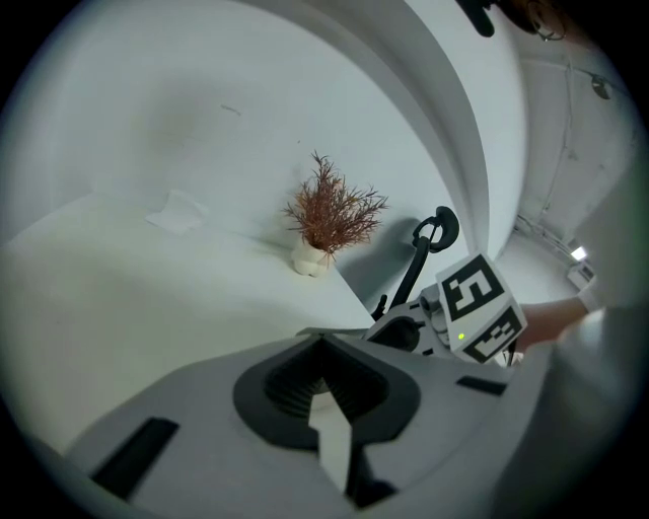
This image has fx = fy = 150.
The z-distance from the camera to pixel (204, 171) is 26 cm.
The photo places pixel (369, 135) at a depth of 36 cm.
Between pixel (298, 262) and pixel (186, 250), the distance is 24 cm.
